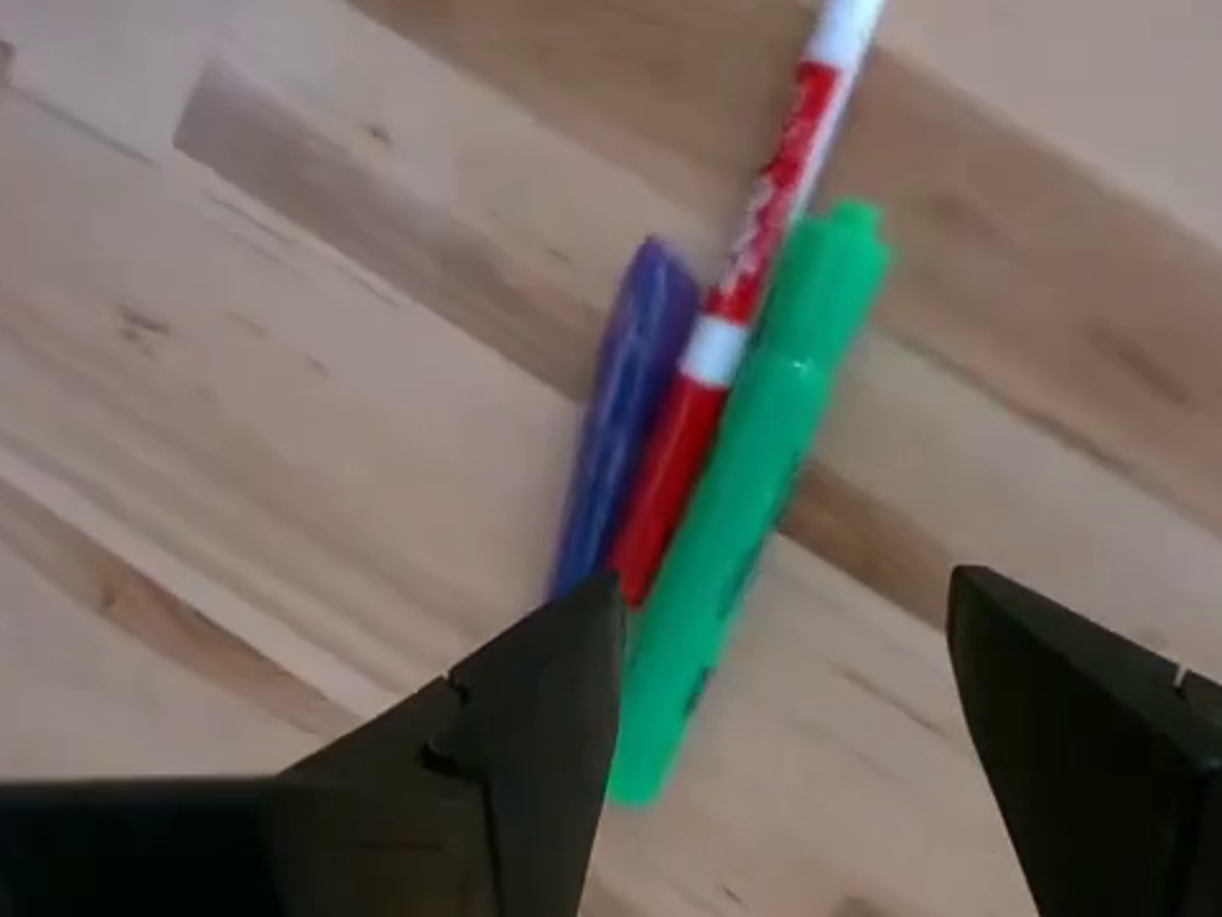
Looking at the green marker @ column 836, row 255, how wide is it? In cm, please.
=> 1.6 centimeters
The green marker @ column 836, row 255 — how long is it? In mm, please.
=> 128 millimeters
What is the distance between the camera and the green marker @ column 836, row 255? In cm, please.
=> 14.7 centimeters
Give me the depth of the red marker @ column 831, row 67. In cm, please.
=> 14.7 centimeters
